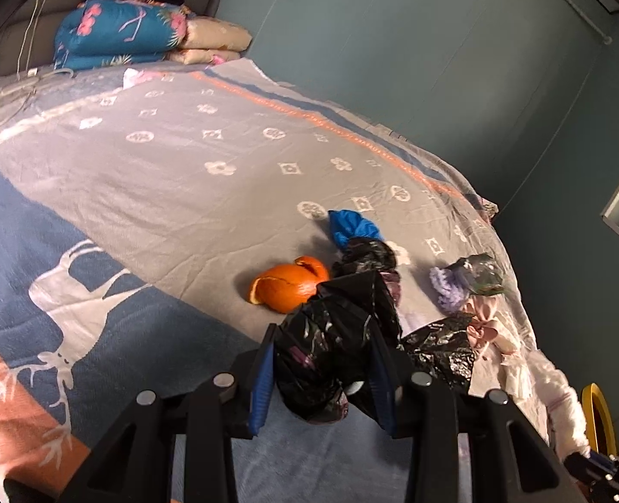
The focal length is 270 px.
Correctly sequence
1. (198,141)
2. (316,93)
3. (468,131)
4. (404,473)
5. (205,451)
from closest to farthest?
(205,451) < (404,473) < (198,141) < (468,131) < (316,93)

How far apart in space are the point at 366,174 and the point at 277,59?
5.208 feet

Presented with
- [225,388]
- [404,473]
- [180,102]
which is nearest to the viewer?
[225,388]

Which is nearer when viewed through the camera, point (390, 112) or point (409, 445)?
point (409, 445)

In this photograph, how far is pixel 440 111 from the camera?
1304mm

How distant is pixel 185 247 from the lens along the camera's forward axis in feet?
0.74

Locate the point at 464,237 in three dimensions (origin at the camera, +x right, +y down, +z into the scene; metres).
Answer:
(0.327, -0.033, 0.491)

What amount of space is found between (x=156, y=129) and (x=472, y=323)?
57.2 cm

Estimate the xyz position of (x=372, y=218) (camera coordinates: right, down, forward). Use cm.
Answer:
(10.2, -5.3, 41.8)

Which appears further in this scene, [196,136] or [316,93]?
[316,93]

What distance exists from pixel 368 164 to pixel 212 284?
0.47m

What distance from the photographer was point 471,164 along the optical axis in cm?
137.5

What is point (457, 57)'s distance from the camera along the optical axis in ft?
3.53

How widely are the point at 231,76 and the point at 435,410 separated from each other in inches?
38.54

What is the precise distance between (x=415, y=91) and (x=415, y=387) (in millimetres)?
1714

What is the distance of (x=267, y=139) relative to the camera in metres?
0.48

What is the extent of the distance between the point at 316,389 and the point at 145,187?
28.6 cm

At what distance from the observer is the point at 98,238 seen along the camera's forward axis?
0.18m

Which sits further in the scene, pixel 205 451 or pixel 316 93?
pixel 316 93

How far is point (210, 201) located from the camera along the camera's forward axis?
29.3 centimetres

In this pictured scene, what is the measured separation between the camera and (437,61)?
3.752 feet

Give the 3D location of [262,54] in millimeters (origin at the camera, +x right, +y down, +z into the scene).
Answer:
(-355, -1425, 1497)

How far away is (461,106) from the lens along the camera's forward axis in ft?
4.03
